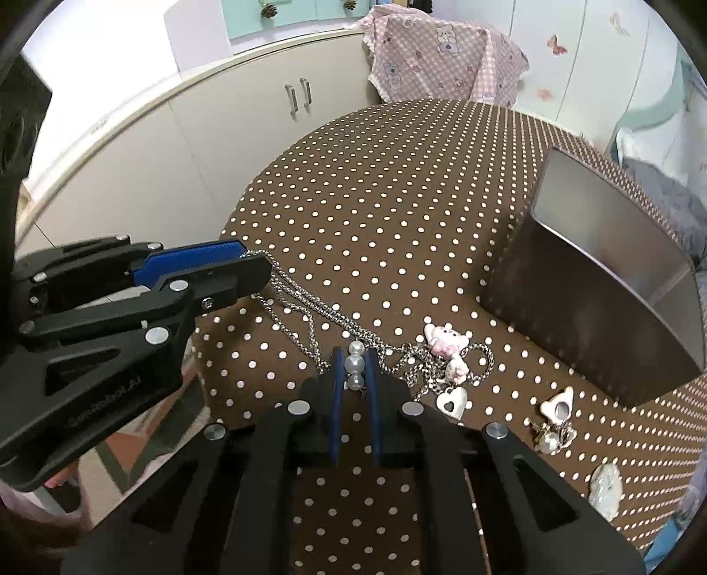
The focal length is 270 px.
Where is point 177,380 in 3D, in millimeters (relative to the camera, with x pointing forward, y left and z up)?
(64, 50, -26)

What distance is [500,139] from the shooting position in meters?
0.240

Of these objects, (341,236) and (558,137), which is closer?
(341,236)

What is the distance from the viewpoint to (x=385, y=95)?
0.925 m

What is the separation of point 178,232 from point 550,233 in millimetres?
710

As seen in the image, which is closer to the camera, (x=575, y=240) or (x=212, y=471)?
(x=212, y=471)

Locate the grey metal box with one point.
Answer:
[597, 283]

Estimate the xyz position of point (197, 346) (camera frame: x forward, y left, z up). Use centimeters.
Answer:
(13.4, 8.8, -3.3)

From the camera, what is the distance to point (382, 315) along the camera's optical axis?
139 mm

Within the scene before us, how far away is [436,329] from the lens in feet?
0.424

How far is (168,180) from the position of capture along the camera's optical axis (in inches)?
18.61

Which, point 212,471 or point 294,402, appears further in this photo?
point 294,402

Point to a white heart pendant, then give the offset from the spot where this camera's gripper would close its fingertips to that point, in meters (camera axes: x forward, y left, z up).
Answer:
[450, 400], offset (-0.017, -0.044, -0.015)

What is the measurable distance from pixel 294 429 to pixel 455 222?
0.158 m

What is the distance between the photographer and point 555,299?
0.321 feet

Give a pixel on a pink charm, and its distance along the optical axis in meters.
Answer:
[444, 343], 0.124 meters

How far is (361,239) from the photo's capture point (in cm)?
16.7

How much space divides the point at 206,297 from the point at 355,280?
0.275 ft

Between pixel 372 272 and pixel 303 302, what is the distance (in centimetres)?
4.2

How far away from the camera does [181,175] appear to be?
0.498m
